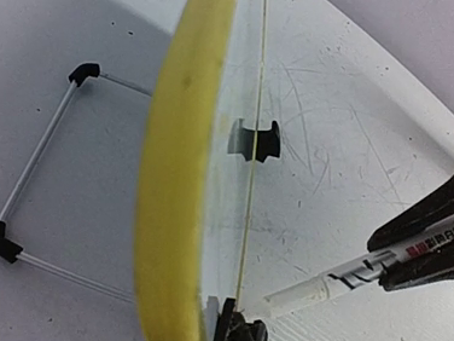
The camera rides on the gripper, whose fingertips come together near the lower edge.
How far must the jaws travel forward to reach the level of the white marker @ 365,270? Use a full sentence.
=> Moving straight along its axis, the tool tip reaches the level of the white marker @ 365,270 after 3.3cm.
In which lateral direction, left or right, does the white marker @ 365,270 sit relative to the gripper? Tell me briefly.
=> The white marker @ 365,270 lies to the gripper's right.
